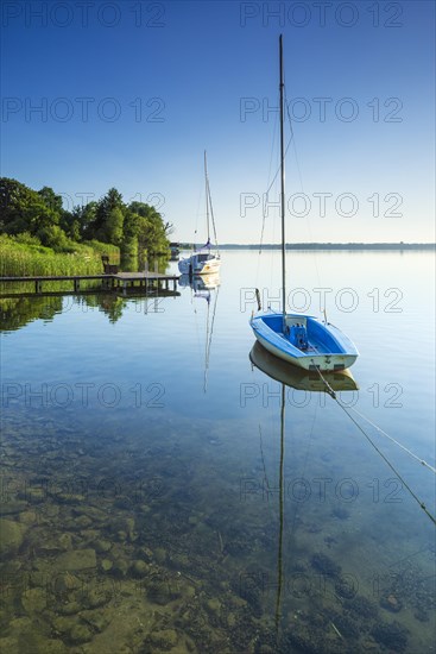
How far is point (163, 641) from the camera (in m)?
4.293
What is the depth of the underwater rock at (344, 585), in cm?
503.1
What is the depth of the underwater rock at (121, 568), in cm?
526.6
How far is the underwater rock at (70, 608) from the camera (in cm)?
463.7
